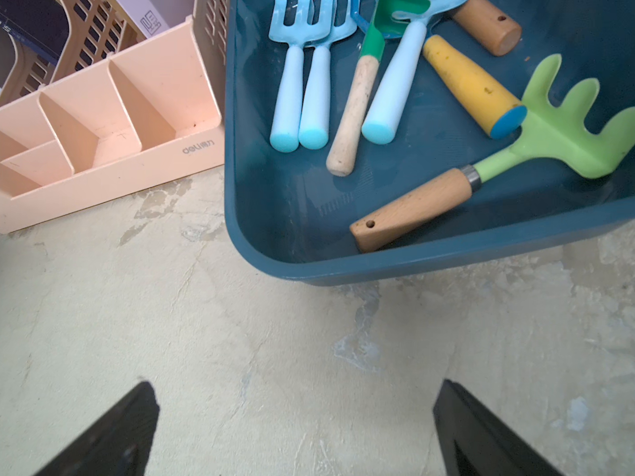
The spot at pixel [595, 143] and the spot at pixel [195, 50]: which is further from the camera?
[A] the spot at pixel [195, 50] [B] the spot at pixel [595, 143]
A
From this vantage point, how far off is the spot at pixel [256, 87]?
[A] 50.3 centimetres [B] 26.3 centimetres
B
What's the range from the camera to the spot at pixel [547, 20]?
[A] 23.7 centimetres [B] 38.5 centimetres [C] 8.9 centimetres [D] 14.5 centimetres
A
Along the viewing direction, how far away is the spot at pixel [423, 23]?
[A] 25.6 centimetres [B] 43.5 centimetres [C] 15.0 centimetres
A
Do you think the spot at pixel [396, 407] or the spot at pixel [334, 231] is closer to the camera?
[A] the spot at pixel [334, 231] [B] the spot at pixel [396, 407]
B
